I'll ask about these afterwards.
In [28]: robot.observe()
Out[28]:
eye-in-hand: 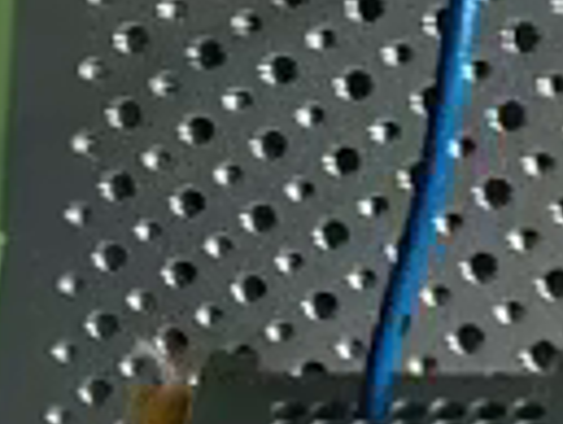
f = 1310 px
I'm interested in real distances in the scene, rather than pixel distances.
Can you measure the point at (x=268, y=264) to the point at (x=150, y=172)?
0.040 meters

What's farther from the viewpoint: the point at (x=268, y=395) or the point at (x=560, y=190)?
The point at (x=560, y=190)

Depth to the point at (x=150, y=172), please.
0.356 meters

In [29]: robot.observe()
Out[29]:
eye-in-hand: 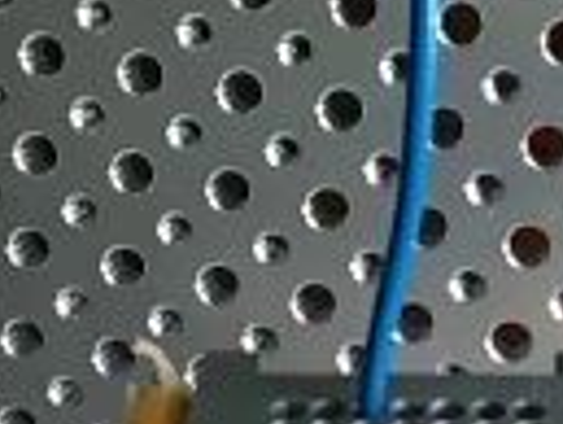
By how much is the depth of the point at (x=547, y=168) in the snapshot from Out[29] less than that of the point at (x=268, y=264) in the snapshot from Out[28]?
0.105 meters

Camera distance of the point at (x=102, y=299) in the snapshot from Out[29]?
0.274 meters

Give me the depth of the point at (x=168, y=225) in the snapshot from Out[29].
0.270 meters

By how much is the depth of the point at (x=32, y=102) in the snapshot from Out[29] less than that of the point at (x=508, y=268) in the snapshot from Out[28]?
0.069 meters

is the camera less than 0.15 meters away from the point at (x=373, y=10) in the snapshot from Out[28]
No

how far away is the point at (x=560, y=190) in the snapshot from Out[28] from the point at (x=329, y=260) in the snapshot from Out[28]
0.064 meters

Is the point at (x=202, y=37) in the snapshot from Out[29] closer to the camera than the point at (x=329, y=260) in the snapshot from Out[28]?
Yes

